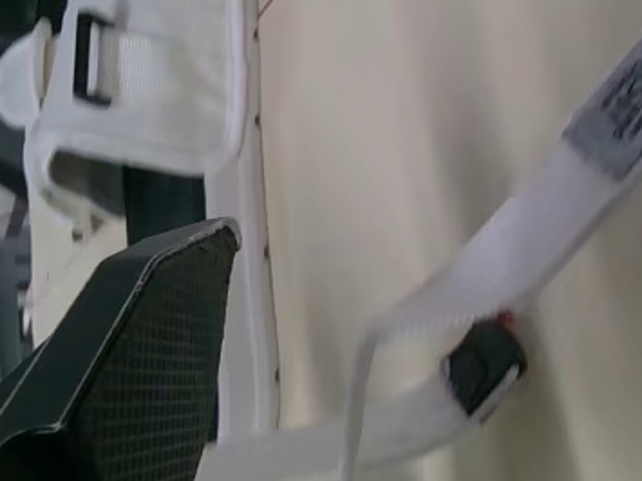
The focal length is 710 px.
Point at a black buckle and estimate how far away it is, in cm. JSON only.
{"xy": [485, 366], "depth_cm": 14.4}
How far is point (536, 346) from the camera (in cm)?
14.3
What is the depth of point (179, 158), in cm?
24.9
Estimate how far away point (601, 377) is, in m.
0.130
